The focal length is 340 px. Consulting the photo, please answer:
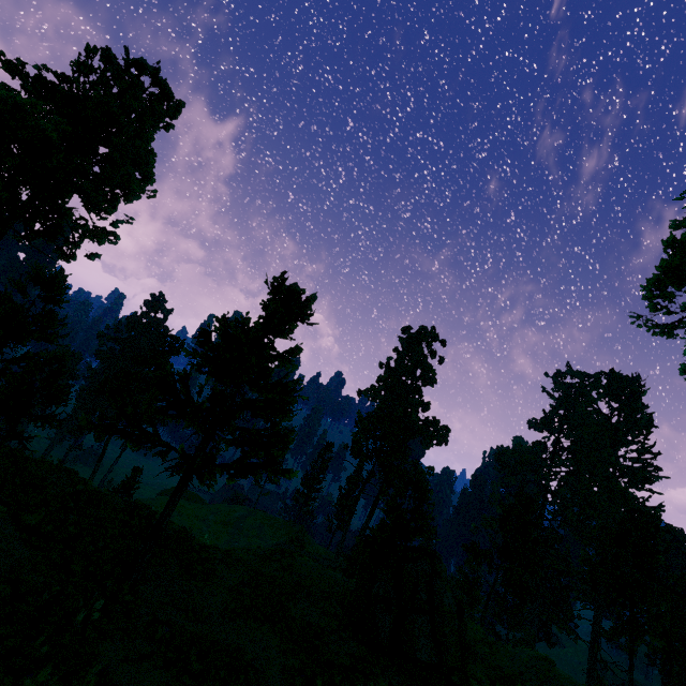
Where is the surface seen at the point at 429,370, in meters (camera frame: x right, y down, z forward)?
(13.23, 4.19, 52.59)

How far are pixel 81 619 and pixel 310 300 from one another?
35.3ft

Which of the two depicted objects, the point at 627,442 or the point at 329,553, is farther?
the point at 627,442

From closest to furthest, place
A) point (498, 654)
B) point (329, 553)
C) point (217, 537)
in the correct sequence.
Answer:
point (498, 654)
point (217, 537)
point (329, 553)

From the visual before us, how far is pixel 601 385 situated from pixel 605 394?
720 cm

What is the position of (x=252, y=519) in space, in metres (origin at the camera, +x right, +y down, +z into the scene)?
(-16.14, 31.42, 61.12)

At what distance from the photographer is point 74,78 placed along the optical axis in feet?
69.4

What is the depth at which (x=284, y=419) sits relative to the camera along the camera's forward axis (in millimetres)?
13070

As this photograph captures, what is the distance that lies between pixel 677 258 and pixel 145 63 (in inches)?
1222

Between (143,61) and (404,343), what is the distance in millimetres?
45342

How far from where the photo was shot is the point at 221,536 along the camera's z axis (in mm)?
54531

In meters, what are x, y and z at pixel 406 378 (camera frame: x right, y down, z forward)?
(10.02, 5.64, 53.91)

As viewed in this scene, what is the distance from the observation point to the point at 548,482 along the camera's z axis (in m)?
67.3

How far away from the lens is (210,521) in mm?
59781

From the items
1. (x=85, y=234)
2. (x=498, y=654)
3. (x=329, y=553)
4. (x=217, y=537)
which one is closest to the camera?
(x=498, y=654)

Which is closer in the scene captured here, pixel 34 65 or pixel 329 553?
pixel 34 65

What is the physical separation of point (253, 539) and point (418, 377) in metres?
37.7

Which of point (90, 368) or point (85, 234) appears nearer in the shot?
point (85, 234)

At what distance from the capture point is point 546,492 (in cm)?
6656

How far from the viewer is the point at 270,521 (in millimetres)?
61531

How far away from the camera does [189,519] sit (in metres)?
57.7

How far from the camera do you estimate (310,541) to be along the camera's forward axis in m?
61.5

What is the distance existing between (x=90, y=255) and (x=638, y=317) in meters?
31.3
